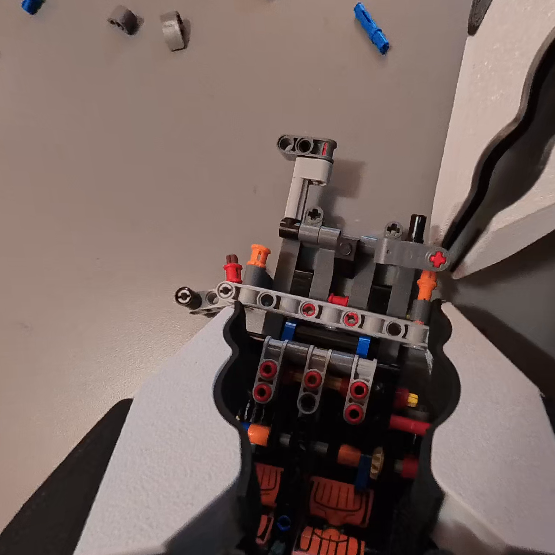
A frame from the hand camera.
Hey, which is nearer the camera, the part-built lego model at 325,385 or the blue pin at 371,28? part-built lego model
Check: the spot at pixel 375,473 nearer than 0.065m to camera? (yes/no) No
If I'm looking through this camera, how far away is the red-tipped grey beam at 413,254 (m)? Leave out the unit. 0.12
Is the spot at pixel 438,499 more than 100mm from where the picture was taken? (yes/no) No
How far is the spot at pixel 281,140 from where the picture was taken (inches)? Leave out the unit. 7
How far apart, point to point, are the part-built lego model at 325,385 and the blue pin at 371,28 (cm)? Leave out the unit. 16
